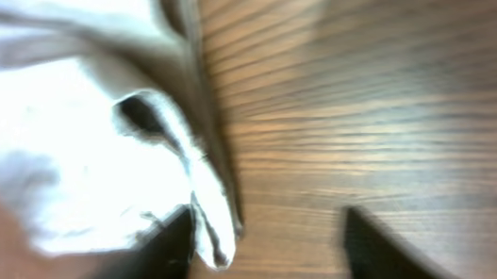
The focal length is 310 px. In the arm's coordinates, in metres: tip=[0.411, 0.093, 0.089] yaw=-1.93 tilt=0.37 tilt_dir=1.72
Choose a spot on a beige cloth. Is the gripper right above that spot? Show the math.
Beige cloth: pixel (51, 24)
Going straight down, the gripper lands at: (325, 75)
Error right in the image ≈ -0.195 m
Error up in the image ≈ 0.009 m
Image right, in the arm's axes = (cos(yaw), sin(yaw)) = (cos(-1.93), sin(-1.93)) = (-0.352, -0.936)
Image up, in the arm's axes = (-sin(yaw), cos(yaw)) = (0.936, -0.352)
Move = error right * image right + error up * image up = -0.195 * (-0.352, -0.936) + 0.009 * (0.936, -0.352) = (0.077, 0.179) m
New position = tip + move = (0.411, 0.093) + (0.077, 0.179) = (0.488, 0.272) m
Distance to move = sqrt(0.077^2 + 0.179^2) = 0.195 m
Lined up (within 0.02 m)? 0.195 >= 0.02, so no
